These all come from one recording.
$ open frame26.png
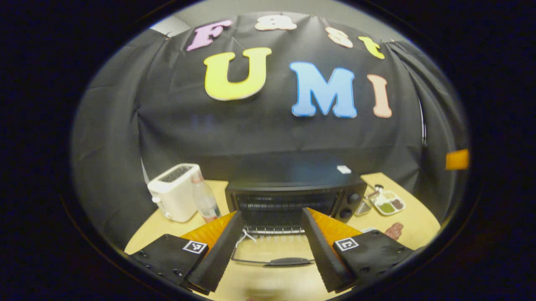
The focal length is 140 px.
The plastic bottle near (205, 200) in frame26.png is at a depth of 11.3 inches.
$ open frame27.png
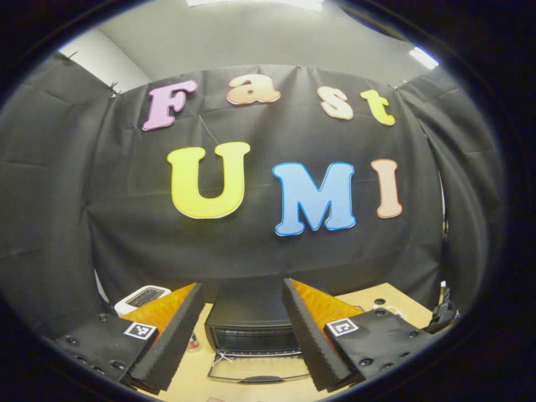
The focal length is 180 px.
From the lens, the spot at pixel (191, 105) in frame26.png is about 20.5 inches away.
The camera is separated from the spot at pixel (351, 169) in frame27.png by 27.1 inches.
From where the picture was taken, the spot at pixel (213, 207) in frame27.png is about 24.9 inches away.
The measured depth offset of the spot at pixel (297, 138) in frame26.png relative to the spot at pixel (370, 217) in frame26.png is 10.6 inches.
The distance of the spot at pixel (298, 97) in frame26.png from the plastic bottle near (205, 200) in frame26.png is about 21.4 inches.
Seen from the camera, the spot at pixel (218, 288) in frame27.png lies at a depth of 24.5 inches.
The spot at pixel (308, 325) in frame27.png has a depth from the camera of 2.9 inches.
